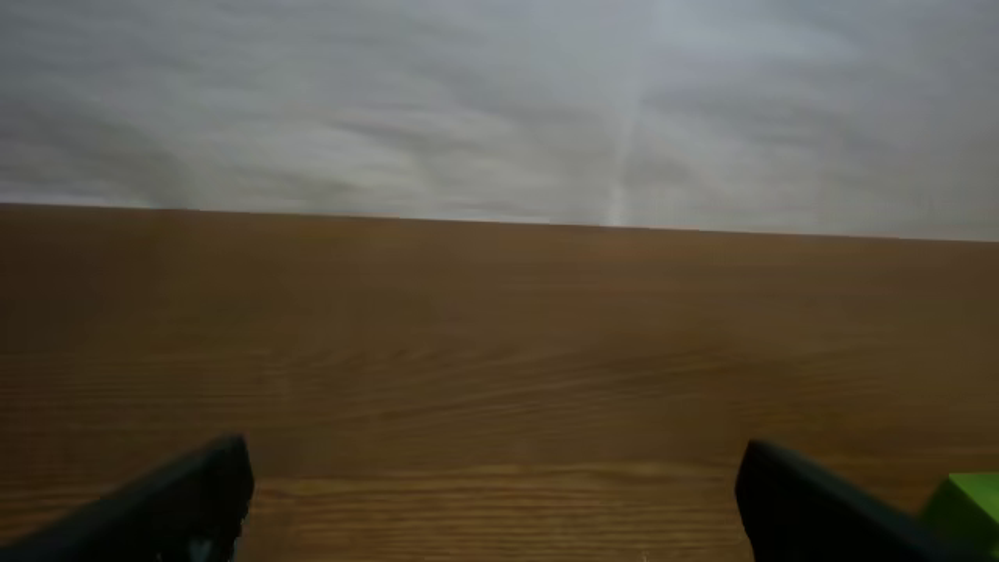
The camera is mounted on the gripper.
In this image, the depth of the green cube at (971, 503) is roughly 0.208 m.
Taken left-right from the claw, the green cube at (971, 503) is located 0.194 m right.
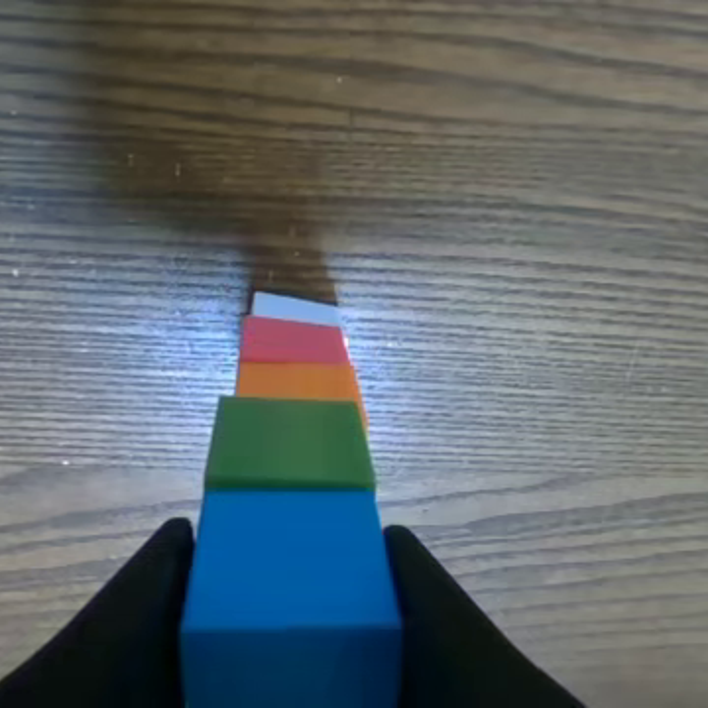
In this image, the depth of the green cube at (288, 445) is roughly 0.106 m.
Taken left-right from the claw, the blue cube at (292, 589) is located 0.001 m right.
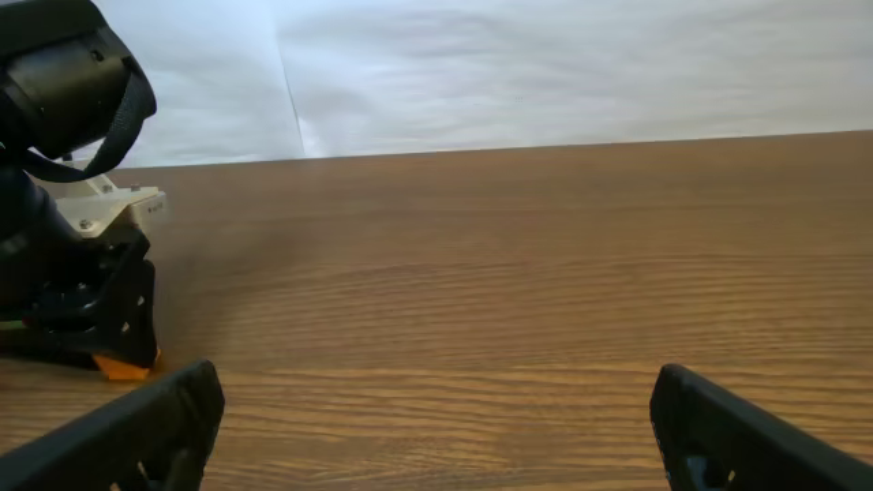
In this image, the depth of the orange cube is roughly 0.318 m.
Taken left-right from the claw, the orange cube is located 0.224 m left.
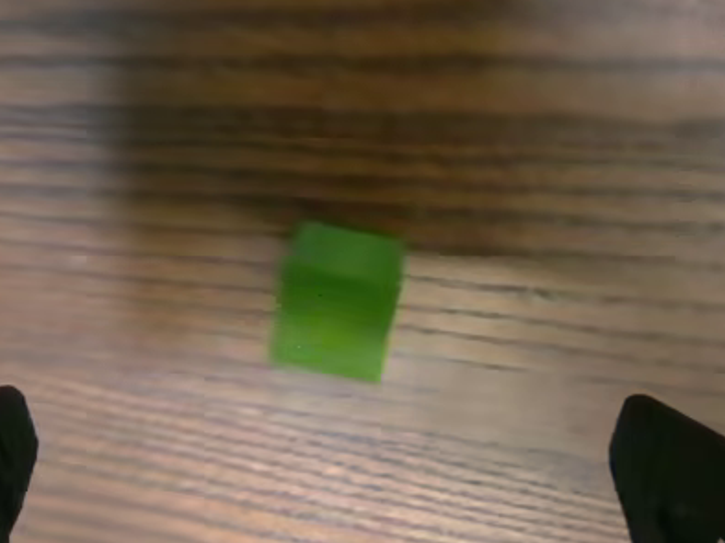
In this image, the depth of the small green cube is roughly 0.129 m.
Taken left-right from the claw, the small green cube is located 0.003 m right.
